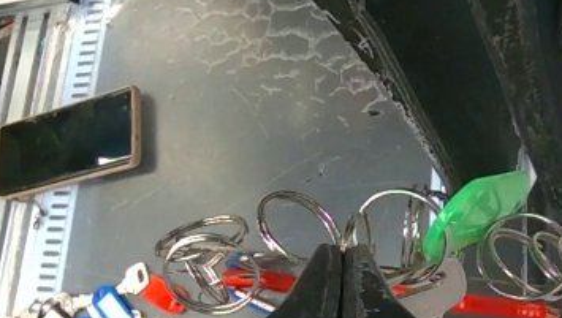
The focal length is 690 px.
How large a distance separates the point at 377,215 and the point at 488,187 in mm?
356

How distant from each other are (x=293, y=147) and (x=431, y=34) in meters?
0.401

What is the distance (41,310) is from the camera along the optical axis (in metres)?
0.622

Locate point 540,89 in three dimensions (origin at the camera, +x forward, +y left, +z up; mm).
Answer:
(132, -52, 14)

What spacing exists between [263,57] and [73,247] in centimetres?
24.3

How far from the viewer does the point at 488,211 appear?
0.162 meters

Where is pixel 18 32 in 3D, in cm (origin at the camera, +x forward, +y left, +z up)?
(75.2, 27.4, 13.3)

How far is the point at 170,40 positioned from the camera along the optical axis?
2.155 feet

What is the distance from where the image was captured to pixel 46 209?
2.181ft

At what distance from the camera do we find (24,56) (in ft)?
2.426

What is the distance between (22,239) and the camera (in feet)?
2.192

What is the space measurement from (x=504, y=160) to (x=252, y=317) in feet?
1.303

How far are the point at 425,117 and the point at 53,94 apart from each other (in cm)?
60.2

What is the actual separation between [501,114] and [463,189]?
25mm

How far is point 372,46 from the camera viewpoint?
0.536 ft

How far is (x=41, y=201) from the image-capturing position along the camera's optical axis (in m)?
0.671

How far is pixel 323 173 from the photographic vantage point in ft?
1.792

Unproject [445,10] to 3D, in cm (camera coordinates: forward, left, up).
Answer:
(16.7, -4.1, 3.7)
